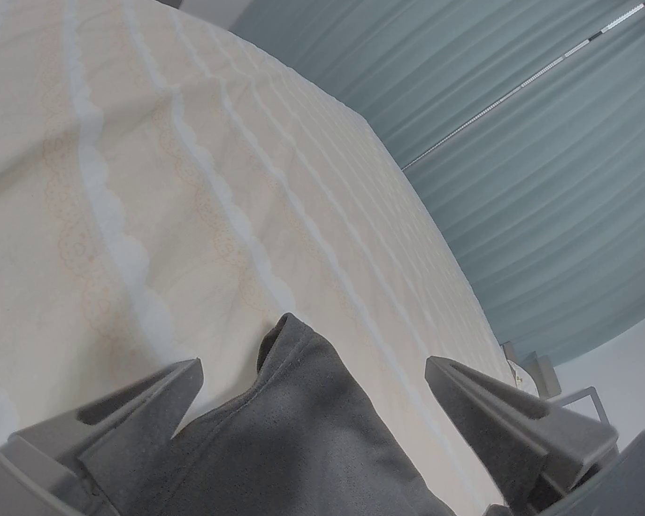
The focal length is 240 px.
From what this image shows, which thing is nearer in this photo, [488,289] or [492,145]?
[492,145]

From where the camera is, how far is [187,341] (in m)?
0.096

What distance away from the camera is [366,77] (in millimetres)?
1143

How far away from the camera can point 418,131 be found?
45.30 inches

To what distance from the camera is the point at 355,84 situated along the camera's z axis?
1.182 m

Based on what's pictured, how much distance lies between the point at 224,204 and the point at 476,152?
1.359 m

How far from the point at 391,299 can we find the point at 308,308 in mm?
141

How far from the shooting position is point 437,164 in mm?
1175

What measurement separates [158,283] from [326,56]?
1.627m

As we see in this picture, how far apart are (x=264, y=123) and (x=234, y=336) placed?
9.28 inches

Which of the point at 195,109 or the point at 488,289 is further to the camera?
the point at 488,289

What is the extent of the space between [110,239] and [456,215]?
1.429 meters

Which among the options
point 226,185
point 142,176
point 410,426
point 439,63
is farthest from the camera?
point 439,63

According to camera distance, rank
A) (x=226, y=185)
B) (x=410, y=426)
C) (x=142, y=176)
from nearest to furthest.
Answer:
(x=142, y=176) → (x=226, y=185) → (x=410, y=426)

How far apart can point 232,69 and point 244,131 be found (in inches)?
5.60

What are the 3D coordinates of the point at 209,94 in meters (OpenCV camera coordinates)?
(-0.109, -0.157, 0.190)

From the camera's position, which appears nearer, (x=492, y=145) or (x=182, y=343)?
(x=182, y=343)

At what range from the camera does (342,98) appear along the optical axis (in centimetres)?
123.8

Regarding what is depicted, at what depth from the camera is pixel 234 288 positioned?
0.128 m

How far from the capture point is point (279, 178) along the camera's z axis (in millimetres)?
216

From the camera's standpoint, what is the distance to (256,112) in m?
0.245

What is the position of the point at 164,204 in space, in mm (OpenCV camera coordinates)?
(-85, -29, 115)

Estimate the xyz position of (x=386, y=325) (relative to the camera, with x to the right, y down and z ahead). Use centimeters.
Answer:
(6.4, 6.7, 23.8)
